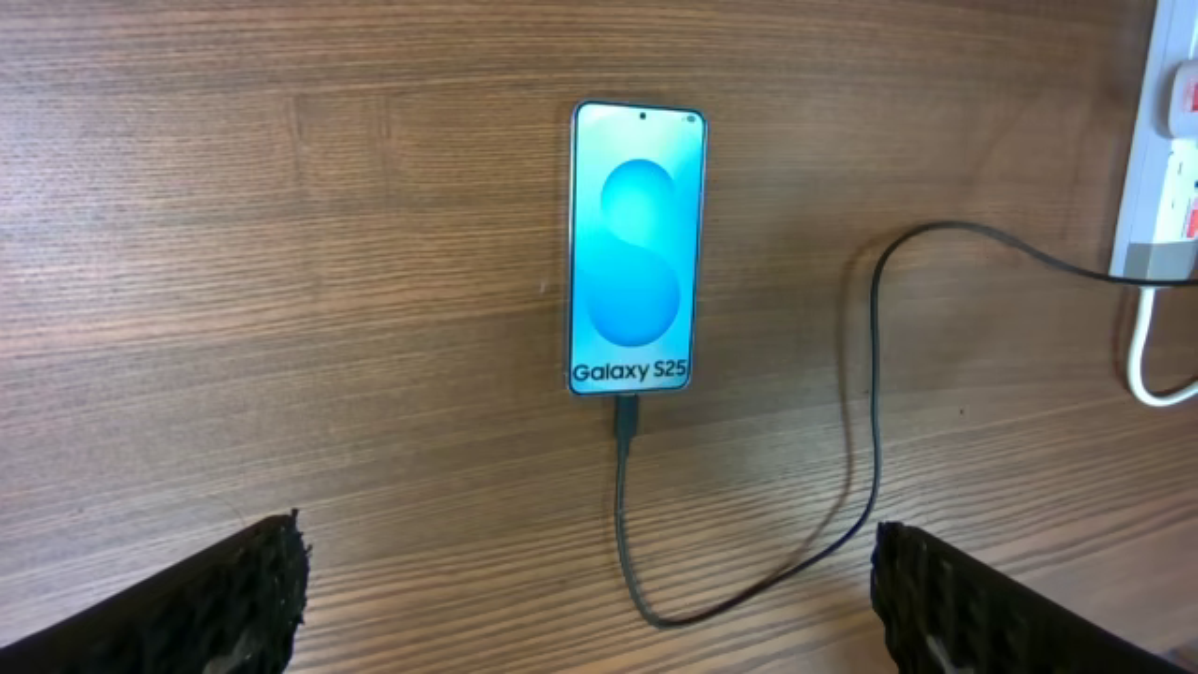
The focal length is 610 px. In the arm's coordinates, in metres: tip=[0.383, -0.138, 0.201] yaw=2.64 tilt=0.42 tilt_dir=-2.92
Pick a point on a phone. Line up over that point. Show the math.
Phone: at (639, 165)
Where the gripper would land: (458, 328)
Offset right in the image ≈ 0.089 m
Offset up in the image ≈ 0.079 m
Image right, in the arm's axes = (cos(yaw), sin(yaw)) = (cos(2.64), sin(2.64)) = (-0.877, 0.481)
Image up, in the arm's axes = (-sin(yaw), cos(yaw)) = (-0.481, -0.877)
Move = offset right · image right + offset up · image up = 0.089 · (-0.877, 0.481) + 0.079 · (-0.481, -0.877) = (-0.116, -0.026) m
New position = tip + move = (0.383, -0.138) + (-0.116, -0.026) = (0.267, -0.164) m
Distance to move = √((-0.116)² + (-0.026)²) = 0.119 m
Lined up to begin with (within 0.02 m)? 0.119 ≥ 0.02, so no
